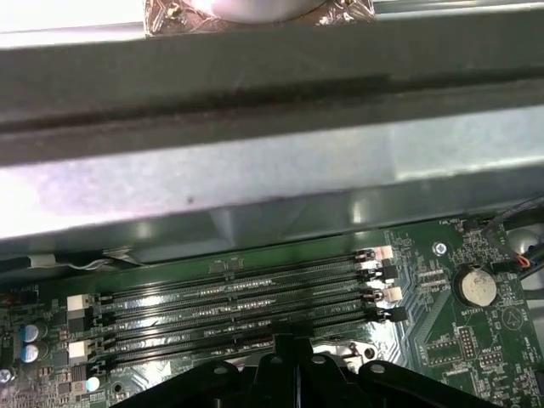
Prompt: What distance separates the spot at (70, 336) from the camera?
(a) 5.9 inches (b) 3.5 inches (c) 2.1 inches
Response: (a)

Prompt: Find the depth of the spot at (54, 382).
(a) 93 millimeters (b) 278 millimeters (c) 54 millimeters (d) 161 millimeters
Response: (d)

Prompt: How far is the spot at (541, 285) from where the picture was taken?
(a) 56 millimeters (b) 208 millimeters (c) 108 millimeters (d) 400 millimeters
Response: (b)

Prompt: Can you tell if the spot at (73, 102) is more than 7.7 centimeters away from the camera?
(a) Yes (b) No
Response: (b)

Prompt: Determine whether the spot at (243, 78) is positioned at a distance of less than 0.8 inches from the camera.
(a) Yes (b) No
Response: (b)

